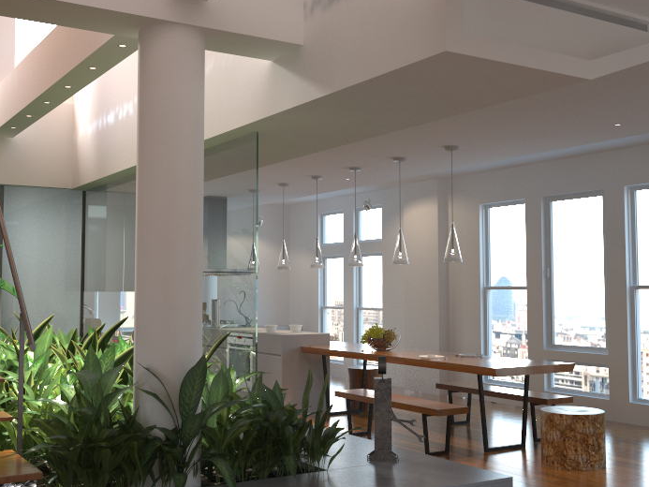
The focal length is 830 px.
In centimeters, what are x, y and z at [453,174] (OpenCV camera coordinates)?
(157, -84, 1014)

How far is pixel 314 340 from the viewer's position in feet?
29.2

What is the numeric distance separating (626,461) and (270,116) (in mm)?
3919

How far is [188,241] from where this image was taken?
396 centimetres

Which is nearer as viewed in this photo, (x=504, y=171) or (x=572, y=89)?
(x=572, y=89)

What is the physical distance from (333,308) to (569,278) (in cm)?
459

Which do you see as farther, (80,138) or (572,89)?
(80,138)

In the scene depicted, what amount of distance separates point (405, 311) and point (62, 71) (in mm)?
6489

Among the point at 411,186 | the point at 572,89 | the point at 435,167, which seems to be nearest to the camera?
the point at 572,89

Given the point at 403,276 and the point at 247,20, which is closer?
the point at 247,20

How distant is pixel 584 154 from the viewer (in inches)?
342

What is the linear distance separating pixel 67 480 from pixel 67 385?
0.70m

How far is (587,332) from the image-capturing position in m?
8.72

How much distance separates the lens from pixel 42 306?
25.6ft

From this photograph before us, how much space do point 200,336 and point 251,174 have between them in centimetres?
140

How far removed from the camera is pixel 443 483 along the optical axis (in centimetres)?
400

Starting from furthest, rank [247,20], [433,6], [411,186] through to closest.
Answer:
1. [411,186]
2. [247,20]
3. [433,6]

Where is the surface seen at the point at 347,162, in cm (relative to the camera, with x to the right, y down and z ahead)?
(22, -78, 799)

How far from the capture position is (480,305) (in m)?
9.96

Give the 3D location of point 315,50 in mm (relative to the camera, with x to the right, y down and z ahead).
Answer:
(-48, -989, 4238)

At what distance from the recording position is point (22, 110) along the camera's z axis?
21.3ft

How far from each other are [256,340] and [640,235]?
15.9 feet

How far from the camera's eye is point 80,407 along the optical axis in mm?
3846
